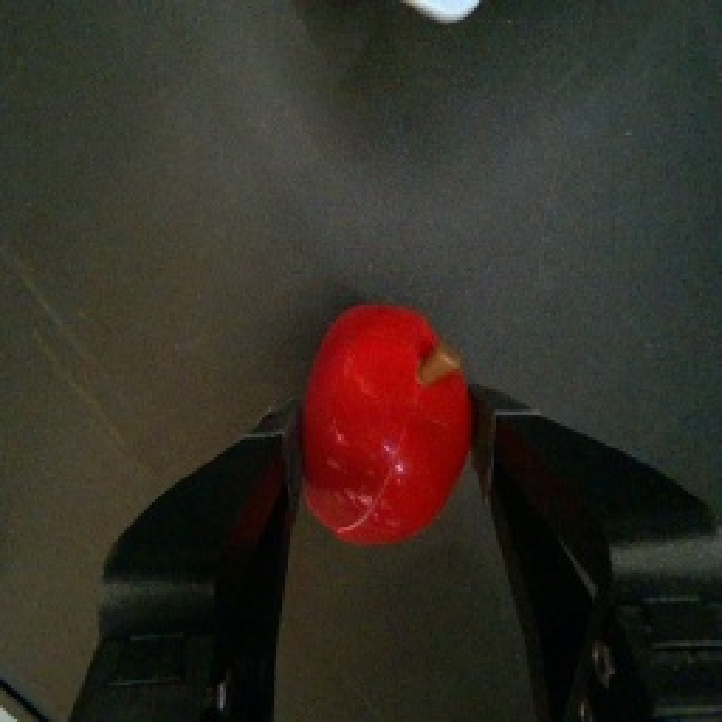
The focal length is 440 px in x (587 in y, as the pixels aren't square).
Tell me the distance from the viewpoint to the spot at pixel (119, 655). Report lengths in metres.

Around 0.069 metres

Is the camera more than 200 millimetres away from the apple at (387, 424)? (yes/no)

No

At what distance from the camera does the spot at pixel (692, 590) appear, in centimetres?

Around 7.1 centimetres

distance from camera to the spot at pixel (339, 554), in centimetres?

Around 19.9 centimetres

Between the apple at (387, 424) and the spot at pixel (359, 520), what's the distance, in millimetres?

Around 22 millimetres

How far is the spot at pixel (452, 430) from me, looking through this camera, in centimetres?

Around 12.5 centimetres

